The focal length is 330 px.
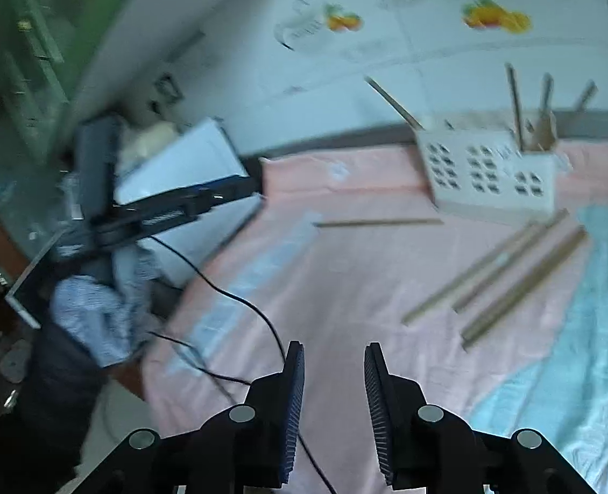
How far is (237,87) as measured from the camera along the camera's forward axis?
2.231ft

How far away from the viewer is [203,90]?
733 millimetres

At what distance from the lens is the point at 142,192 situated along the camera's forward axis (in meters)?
0.571

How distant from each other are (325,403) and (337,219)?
33.5cm

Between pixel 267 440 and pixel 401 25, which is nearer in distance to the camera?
pixel 267 440

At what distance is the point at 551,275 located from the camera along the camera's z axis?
296mm

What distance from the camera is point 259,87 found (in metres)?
0.652

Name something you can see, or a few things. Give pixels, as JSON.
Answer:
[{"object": "black cable", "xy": [260, 313]}]

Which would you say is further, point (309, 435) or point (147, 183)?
point (147, 183)

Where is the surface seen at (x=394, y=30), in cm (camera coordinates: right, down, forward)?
(13.5, -34.7, 43.1)

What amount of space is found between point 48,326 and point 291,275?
0.349m

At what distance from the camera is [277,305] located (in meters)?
0.459

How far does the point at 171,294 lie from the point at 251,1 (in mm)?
592

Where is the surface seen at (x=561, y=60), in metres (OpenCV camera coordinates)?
(0.355, -0.278, 0.306)

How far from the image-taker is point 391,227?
491 mm

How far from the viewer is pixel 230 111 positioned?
2.426ft

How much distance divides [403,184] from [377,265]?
195 millimetres

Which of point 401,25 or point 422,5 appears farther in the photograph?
point 401,25
